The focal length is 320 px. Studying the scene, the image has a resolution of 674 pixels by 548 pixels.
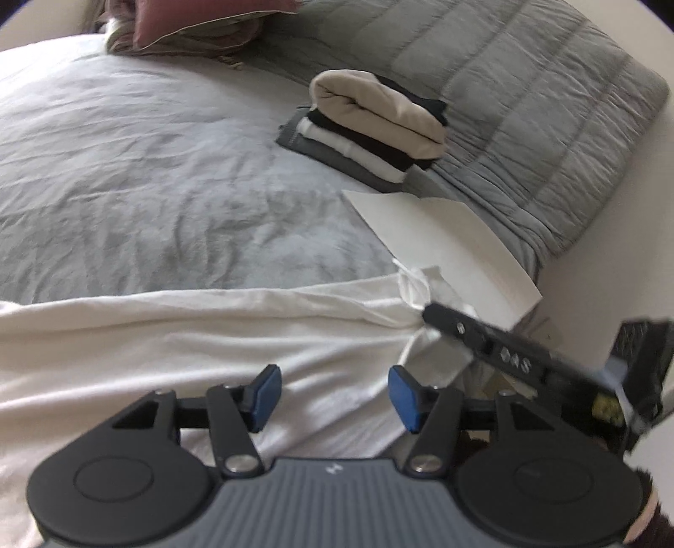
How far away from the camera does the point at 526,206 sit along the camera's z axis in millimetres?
518

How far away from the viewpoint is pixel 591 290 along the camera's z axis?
0.585 m

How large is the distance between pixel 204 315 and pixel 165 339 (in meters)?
0.027

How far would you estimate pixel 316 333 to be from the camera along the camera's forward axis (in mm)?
194

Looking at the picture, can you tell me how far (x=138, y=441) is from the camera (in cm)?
5.9

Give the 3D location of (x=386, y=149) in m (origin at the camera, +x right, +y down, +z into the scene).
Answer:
(0.065, -0.188, 0.366)

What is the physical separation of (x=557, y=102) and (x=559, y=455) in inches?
27.05

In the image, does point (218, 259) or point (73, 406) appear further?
point (218, 259)

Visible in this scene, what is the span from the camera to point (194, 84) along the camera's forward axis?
0.450 meters

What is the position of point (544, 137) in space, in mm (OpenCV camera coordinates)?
(399, -305, 445)

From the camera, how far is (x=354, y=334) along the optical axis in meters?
0.209

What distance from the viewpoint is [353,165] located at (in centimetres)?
40.7

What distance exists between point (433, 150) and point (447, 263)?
145 mm

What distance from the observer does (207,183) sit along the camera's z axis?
0.265 m

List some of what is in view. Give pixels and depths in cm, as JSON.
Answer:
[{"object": "white garment", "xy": [189, 329], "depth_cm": 15.6}, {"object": "grey quilt", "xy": [526, 97], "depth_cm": 44.8}]

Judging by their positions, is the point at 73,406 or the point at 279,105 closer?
the point at 73,406

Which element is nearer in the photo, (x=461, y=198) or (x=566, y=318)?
(x=461, y=198)

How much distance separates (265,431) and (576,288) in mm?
792
